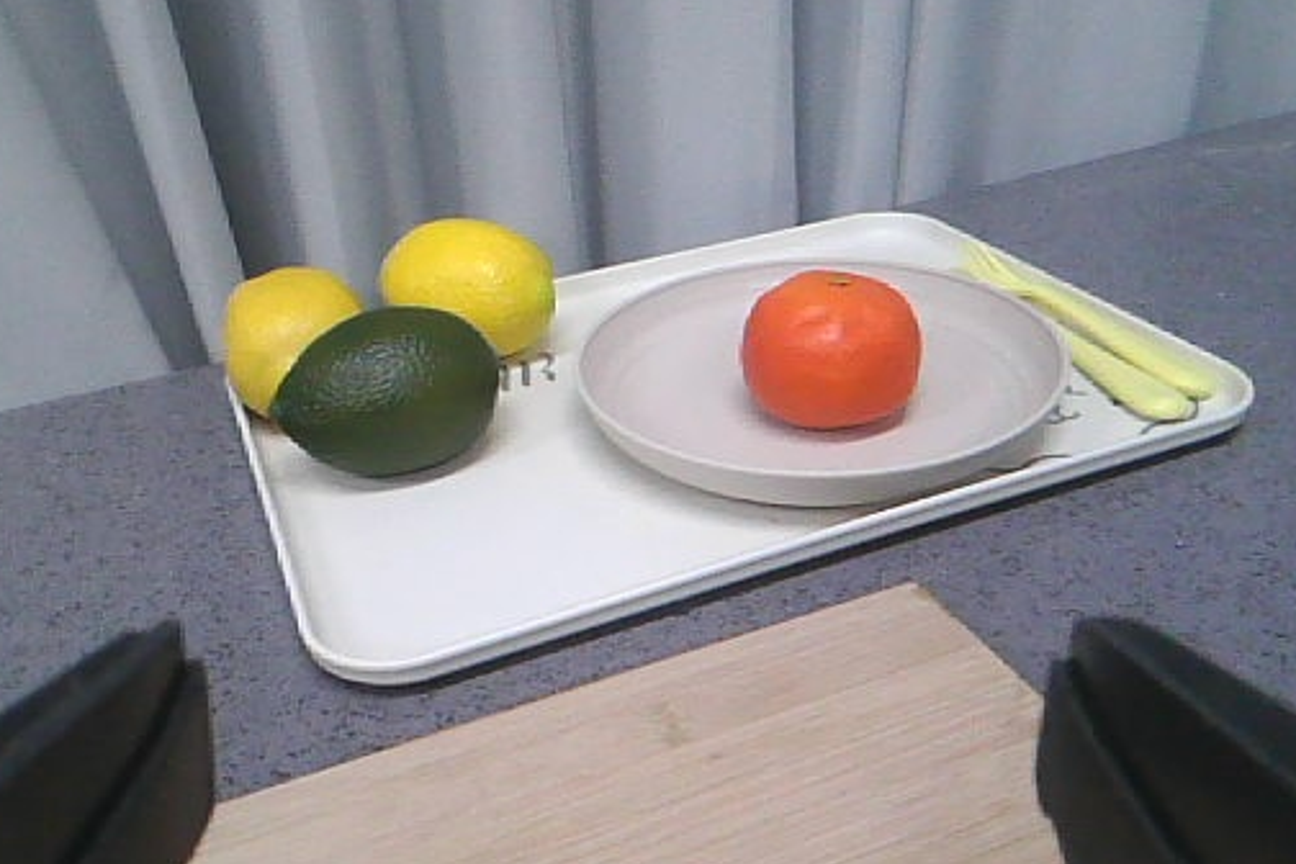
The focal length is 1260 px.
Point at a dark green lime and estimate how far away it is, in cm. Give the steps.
Location: (394, 392)
Endpoints: (279, 390), (497, 390)
Apparent size = 497 − 279 = 218 px
Physical size ≈ 8.1 cm
Distance = focal length × physical size / apparent size = 1260 × 8.1 / 218 = 46.8 cm
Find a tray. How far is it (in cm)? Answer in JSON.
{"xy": [543, 538], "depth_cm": 45.6}
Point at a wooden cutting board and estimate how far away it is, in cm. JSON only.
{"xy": [759, 855], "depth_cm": 30.8}
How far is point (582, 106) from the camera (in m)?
0.676
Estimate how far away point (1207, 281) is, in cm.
62.0
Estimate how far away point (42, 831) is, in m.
0.076
